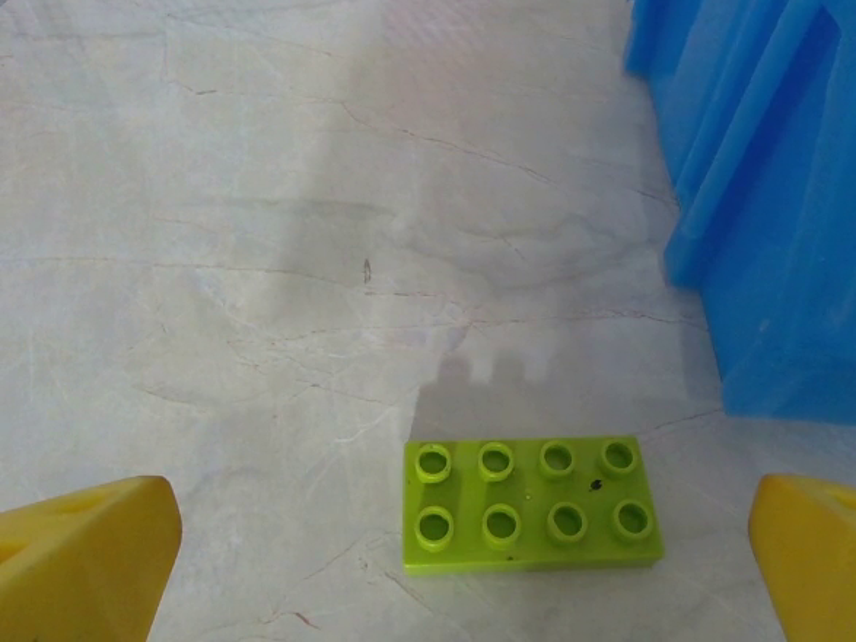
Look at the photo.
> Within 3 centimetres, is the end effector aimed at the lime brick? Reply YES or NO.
NO.
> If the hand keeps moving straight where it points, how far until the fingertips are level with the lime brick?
3.7 centimetres.
